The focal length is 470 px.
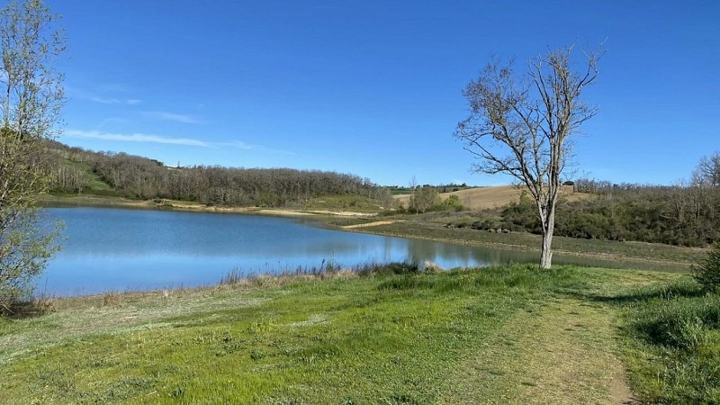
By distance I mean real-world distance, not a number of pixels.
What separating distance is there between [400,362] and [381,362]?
274mm

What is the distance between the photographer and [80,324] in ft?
44.1

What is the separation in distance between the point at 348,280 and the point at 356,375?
1460 cm

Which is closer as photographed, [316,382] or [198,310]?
[316,382]

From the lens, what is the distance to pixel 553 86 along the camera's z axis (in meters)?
18.7

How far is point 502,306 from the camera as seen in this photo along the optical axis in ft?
34.2

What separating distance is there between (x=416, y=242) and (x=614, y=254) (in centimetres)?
2107

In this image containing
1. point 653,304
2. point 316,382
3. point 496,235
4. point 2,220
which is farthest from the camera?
point 496,235

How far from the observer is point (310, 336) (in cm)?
846

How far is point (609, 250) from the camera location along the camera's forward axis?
46250mm

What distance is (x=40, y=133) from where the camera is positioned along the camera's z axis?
1382 centimetres

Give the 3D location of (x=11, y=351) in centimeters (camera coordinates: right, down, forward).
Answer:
(-772, 330, 1034)

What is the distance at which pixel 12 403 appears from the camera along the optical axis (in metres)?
6.48

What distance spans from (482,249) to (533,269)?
1275 inches

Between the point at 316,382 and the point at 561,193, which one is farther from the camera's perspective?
the point at 561,193

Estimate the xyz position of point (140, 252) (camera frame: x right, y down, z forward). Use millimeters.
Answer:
(-17030, 3882, 36312)

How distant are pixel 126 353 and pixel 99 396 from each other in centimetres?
250

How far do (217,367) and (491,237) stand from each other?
178 feet

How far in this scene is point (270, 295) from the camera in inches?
677

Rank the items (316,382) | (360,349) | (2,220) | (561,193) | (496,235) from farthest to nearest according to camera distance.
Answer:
(496,235) → (561,193) → (2,220) → (360,349) → (316,382)

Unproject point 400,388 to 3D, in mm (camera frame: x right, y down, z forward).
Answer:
(485, 2203, 5539)

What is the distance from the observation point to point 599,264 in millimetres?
36438

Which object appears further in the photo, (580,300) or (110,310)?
(110,310)
